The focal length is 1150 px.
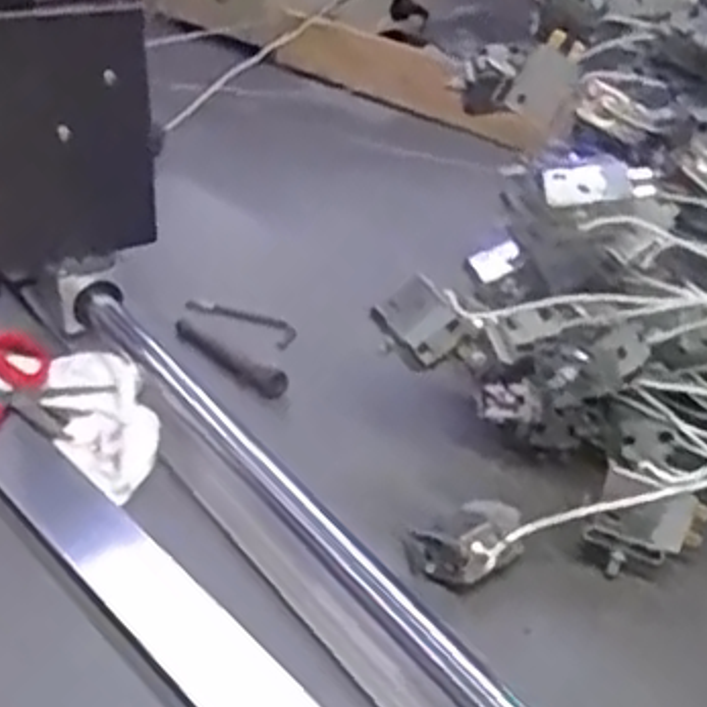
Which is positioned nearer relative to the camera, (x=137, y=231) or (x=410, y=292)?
(x=410, y=292)

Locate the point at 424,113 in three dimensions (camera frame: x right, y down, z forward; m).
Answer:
(0.076, -0.254, 1.208)

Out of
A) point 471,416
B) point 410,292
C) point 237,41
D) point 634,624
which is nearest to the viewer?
point 634,624

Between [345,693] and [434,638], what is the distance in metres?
0.05

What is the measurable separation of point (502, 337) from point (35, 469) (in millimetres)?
246

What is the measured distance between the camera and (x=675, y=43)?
64.1 cm

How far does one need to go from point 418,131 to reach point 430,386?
21.70 inches

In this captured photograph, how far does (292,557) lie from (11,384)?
0.23m

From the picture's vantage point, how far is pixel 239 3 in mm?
1398

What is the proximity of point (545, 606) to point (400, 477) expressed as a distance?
0.12 metres

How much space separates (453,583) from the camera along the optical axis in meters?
0.53

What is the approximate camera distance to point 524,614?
0.53m

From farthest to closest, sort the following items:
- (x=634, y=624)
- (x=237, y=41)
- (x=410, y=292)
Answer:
1. (x=237, y=41)
2. (x=410, y=292)
3. (x=634, y=624)

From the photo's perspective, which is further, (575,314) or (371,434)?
(371,434)

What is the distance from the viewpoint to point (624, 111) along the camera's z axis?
637 millimetres

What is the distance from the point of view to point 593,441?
0.63 metres

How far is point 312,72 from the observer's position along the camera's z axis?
4.348ft

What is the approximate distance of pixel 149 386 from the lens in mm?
642

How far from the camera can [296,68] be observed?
133.8cm

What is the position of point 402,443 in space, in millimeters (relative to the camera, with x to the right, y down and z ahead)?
(28, 51, 655)

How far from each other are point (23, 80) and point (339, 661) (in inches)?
14.93

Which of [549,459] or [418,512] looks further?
[549,459]

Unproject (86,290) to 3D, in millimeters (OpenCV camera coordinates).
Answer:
(-161, -38, 716)
